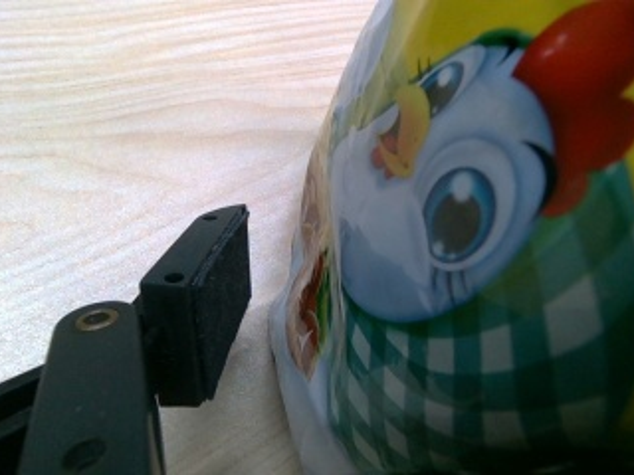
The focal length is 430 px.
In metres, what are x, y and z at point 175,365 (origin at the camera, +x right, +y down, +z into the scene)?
(-0.024, 0.022, 0.074)

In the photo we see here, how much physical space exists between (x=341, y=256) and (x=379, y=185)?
0.01 meters

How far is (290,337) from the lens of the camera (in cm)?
9.5

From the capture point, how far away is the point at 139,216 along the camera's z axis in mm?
127

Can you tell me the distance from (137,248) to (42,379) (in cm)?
6.6

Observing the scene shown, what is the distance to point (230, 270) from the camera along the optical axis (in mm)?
87

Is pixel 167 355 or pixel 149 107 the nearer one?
pixel 167 355

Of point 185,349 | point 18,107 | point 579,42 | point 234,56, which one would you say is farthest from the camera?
point 234,56

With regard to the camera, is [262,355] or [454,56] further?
[262,355]

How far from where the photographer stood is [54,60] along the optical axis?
0.495ft

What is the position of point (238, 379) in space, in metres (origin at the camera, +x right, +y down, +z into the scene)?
(-0.019, 0.035, 0.109)

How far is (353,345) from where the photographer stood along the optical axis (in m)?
0.07

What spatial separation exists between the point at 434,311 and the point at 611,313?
20 millimetres

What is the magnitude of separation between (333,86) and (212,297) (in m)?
0.13

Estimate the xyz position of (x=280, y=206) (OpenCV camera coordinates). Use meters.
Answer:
(-0.012, -0.010, 0.142)

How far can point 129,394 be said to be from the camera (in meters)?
0.06

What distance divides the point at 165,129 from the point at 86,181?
0.104ft

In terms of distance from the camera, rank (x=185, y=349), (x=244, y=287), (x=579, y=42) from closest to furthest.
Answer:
(x=579, y=42) < (x=185, y=349) < (x=244, y=287)

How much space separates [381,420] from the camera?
6.6 centimetres

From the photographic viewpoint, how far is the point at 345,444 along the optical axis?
77 millimetres

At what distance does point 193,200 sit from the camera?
135 millimetres

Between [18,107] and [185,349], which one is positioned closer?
[185,349]
